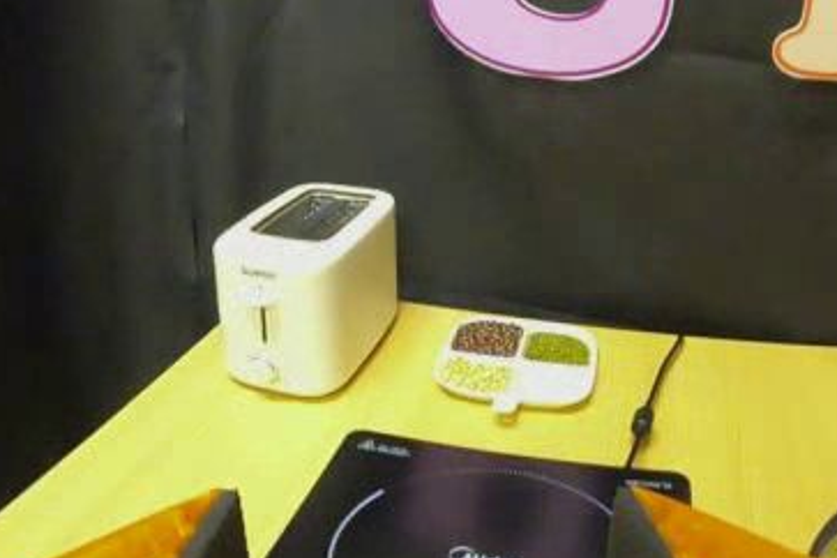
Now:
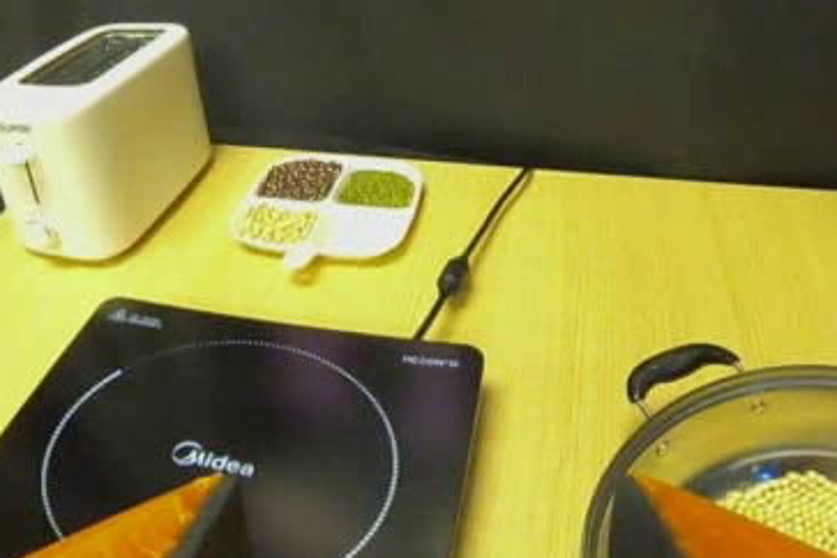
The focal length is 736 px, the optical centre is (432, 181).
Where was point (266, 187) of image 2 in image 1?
[459, 343]
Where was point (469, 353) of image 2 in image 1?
[678, 479]
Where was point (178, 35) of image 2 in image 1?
[387, 202]
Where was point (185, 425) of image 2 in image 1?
[456, 535]
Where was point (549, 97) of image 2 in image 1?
[701, 272]
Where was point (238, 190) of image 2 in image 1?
[432, 343]
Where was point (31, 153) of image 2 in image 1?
[271, 297]
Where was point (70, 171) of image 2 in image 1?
[307, 317]
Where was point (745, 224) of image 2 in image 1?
out of view
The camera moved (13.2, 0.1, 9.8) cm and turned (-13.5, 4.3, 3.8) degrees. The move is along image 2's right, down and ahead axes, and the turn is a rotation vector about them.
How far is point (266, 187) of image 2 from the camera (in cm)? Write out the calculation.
Match in image 1: (459, 343)
Lens distortion: too large to triangulate
Depth ≈ 67.8 cm
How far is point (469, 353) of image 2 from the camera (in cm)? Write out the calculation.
Match in image 1: (678, 479)
Lens distortion: too large to triangulate
Depth ≈ 44.1 cm
